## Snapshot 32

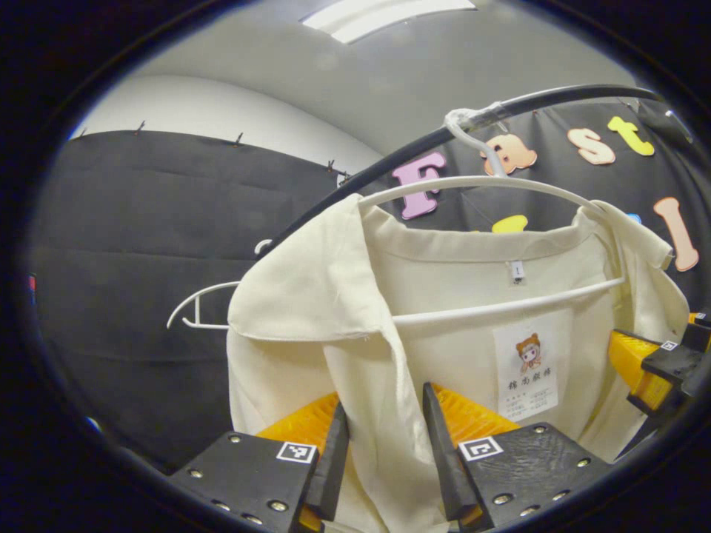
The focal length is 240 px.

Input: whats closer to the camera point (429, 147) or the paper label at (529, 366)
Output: The paper label at (529, 366).
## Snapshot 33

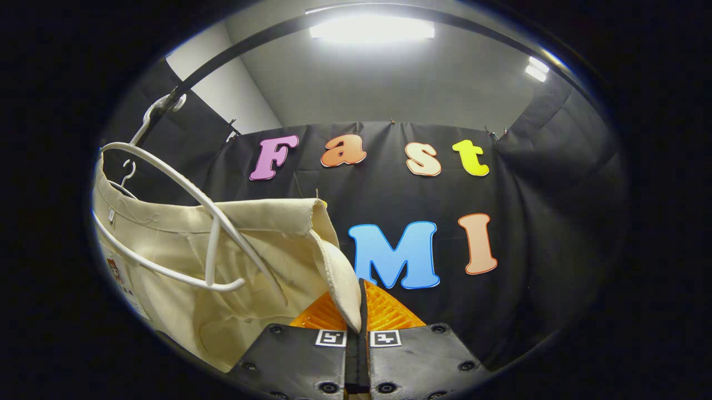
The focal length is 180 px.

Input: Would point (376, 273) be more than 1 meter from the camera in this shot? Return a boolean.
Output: False
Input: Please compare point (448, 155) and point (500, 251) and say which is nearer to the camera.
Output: Point (500, 251).
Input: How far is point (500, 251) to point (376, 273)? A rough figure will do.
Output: 0.53 meters.
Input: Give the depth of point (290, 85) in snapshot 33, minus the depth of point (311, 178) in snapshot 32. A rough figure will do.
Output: 0.48 meters.
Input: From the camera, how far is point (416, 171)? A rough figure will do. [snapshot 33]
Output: 0.76 meters.
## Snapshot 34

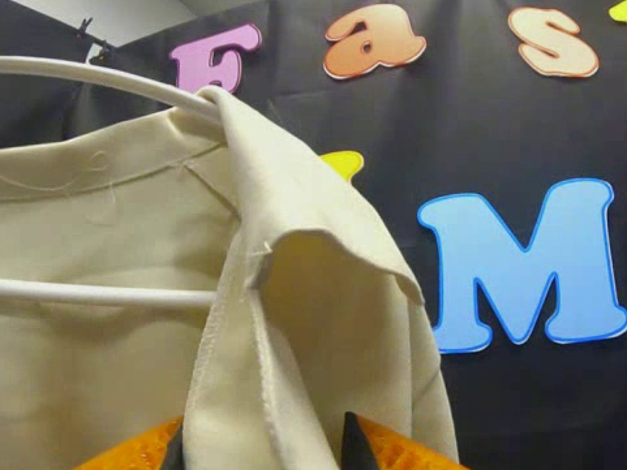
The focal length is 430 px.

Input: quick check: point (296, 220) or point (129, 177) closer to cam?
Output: Point (296, 220).
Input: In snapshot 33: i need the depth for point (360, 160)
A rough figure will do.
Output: 0.82 meters.
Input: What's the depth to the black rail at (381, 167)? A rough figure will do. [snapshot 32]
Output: 0.24 meters.
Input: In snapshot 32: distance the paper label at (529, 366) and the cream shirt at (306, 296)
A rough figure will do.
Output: 0.16 meters.
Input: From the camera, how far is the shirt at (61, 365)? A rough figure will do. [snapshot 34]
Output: 0.12 meters.
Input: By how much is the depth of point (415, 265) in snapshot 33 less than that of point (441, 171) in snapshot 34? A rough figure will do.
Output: 0.12 meters.
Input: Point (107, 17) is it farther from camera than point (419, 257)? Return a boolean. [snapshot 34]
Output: True
